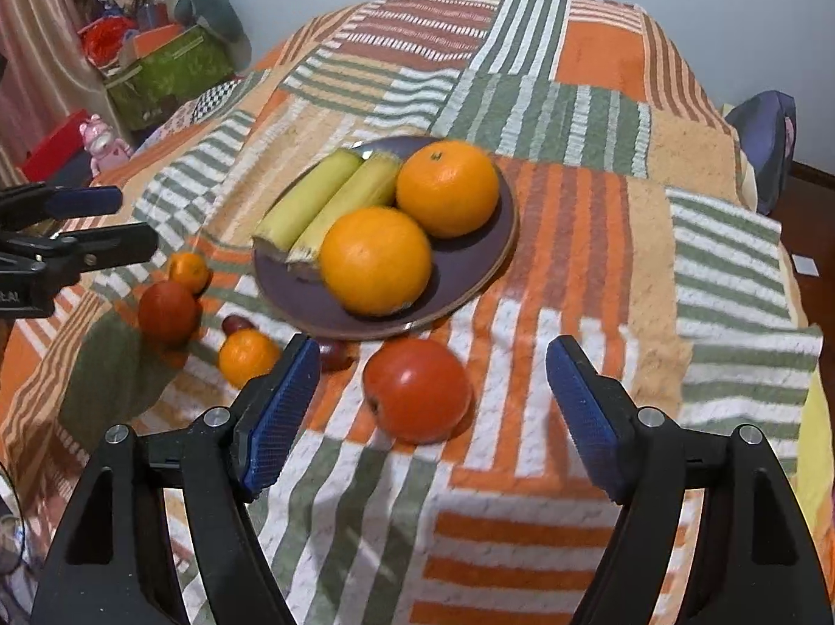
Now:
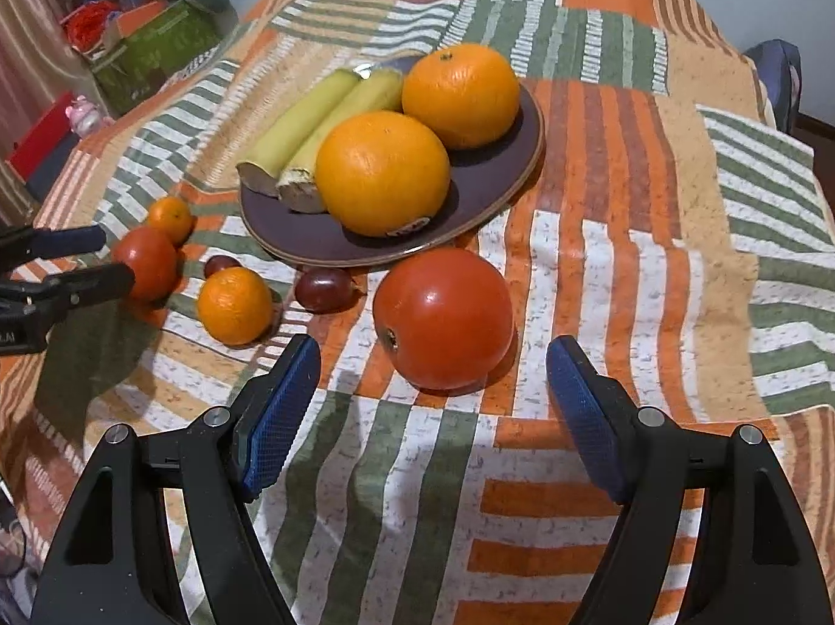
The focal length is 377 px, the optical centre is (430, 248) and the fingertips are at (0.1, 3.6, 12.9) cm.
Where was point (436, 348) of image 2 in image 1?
[409, 412]
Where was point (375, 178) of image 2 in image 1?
[368, 271]
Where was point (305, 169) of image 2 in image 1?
[311, 248]
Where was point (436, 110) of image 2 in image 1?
[423, 206]
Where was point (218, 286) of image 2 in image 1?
[238, 347]
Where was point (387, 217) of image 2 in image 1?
[377, 303]
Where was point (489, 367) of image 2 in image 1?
[450, 427]
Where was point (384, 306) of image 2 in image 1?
[370, 378]
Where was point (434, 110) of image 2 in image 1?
[422, 205]
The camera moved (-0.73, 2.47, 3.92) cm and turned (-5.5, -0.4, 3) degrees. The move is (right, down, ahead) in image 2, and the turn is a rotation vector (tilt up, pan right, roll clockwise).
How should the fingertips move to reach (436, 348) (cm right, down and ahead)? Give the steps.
Same point in image 1: (409, 412)
Lens distortion: too large to triangulate
Depth ≈ 11.3 cm
Right of the camera = (x - centre x) × depth / focal length = (436 - 430) × 11.3 / 377 = 0.2 cm
Down from the camera = (y - centre y) × depth / focal length = (348 - 248) × 11.3 / 377 = 3.0 cm
Offset = (right, down, depth) - fingertips = (0.2, 3.0, 11.3) - (0.1, 3.6, 12.9) = (0.1, -0.6, -1.6) cm
Would the fingertips close on that exact spot? yes
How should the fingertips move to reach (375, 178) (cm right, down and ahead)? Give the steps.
Same point in image 1: (368, 271)
Lens distortion: small
Corrected for the turn = (368, 271) rotated by (5.5, 0.4, -3) degrees = (371, 238)
Shift in y = 238 - 178 = 60 px
Pixels from centre = 238 - 248 = -10 px
Depth = (focal length × move down - pixels from centre × move ahead) / shift = (377 × 2.47 - (-10) × 3.92) / 60 = (931.19 - (-39.2)) / 60 = 970.39 / 60 = 16.2 cm
Right of the camera = (x - centre x) × depth / focal length = (375 - 430) × 16.2 / 377 = -2.4 cm
Down from the camera = (y - centre y) × depth / focal length = (178 - 248) × 16.2 / 377 = -3.0 cm
Offset = (right, down, depth) - fingertips = (-2.4, -3.0, 16.2) - (0.1, 3.6, 12.9) = (-2.5, -6.6, 3.3) cm
Would the fingertips close on that exact spot? no
